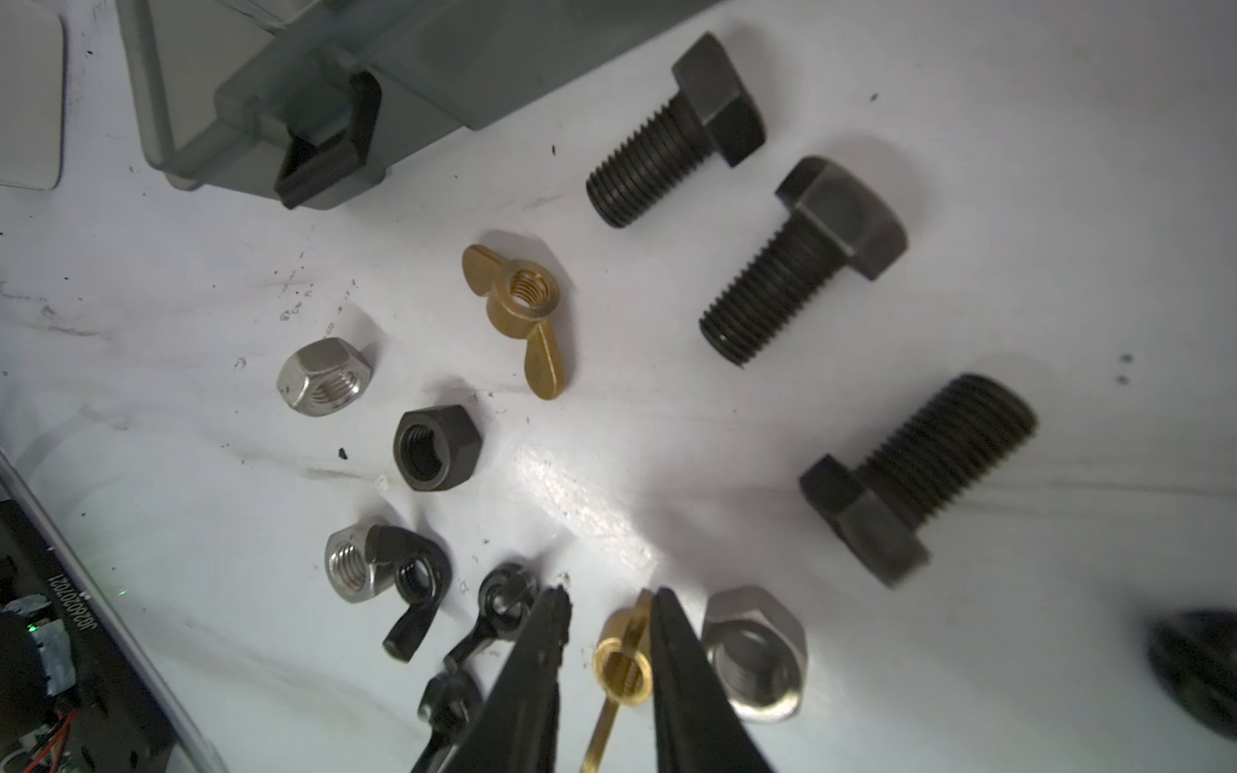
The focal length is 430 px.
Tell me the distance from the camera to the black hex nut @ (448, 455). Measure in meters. That's 0.128 m.
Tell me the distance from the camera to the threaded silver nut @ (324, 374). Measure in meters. That's 0.137 m.
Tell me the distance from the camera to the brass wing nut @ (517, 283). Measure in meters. That's 0.120 m.
